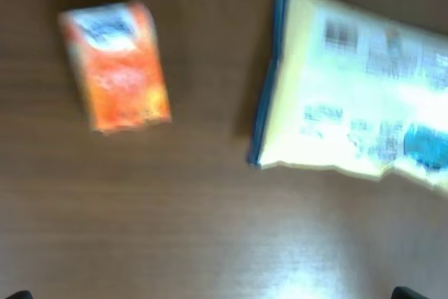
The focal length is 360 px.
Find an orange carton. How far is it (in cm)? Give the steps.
Position in the image: (110, 32)
Edges: (103, 7), (127, 128)
Size in the image = sqrt((127 - 103)^2 + (128 - 7)^2) = 123 px
True size: about 7.6 cm
Distance from the camera = focal length * true size / size in the image = 360 * 7.6 / 123 = 22.2 cm
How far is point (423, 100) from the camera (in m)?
0.305
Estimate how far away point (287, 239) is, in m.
0.325
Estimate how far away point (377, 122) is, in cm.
29.4
